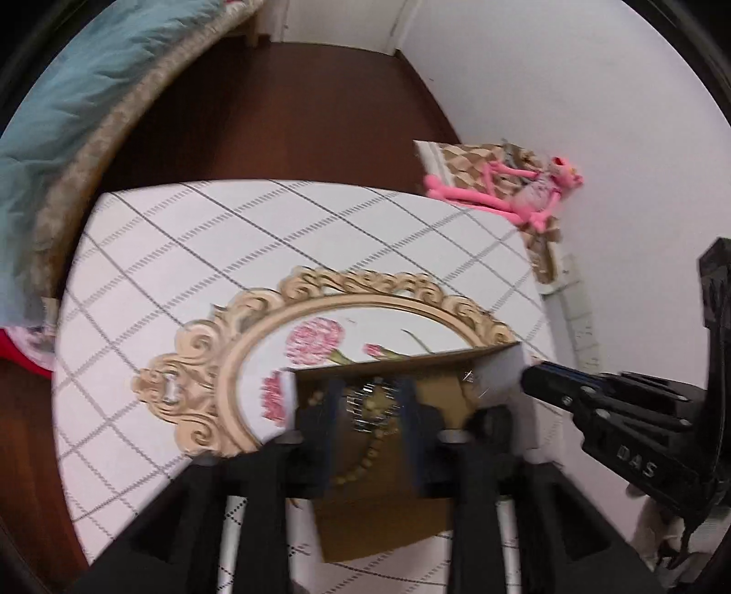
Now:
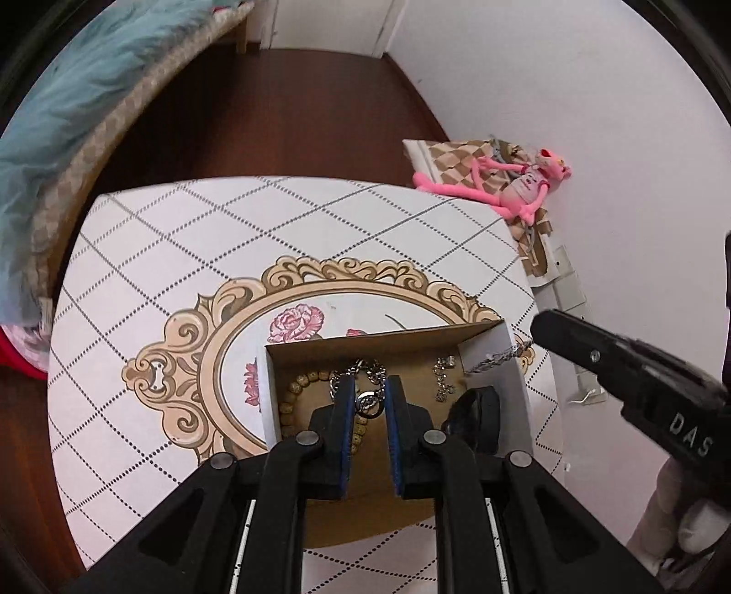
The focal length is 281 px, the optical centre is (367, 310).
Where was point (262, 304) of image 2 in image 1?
[278, 317]
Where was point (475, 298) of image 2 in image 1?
[490, 313]
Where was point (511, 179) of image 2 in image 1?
[522, 185]
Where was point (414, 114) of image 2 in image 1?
[425, 114]
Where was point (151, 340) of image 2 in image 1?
[164, 350]
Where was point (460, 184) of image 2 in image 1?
[471, 188]
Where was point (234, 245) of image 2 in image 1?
[248, 252]
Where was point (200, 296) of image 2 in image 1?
[214, 306]
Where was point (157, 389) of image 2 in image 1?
[170, 402]
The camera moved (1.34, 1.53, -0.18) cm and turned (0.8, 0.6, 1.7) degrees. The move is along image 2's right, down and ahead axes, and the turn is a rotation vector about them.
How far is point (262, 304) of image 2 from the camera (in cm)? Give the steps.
In image 1: (278, 317)
Lens distortion: small
With the camera's turn undone = (278, 317) rotated by (-0.8, -0.6, -1.7) degrees = (275, 324)
Parallax in y = 324 − 304 = 20 px
Pixels from centre = 324 − 310 = 14 px
Depth = (focal length × move down − pixels from centre × move ahead) ÷ parallax = (281 × 1.53 − 14 × (-0.18)) ÷ 20 = (429.93 − (-2.52)) ÷ 20 = 432.45 ÷ 20 = 21.6 cm
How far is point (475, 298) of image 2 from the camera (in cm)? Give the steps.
In image 1: (490, 313)
Lens distortion: too large to triangulate
Depth by eye ≈ 28.6 cm
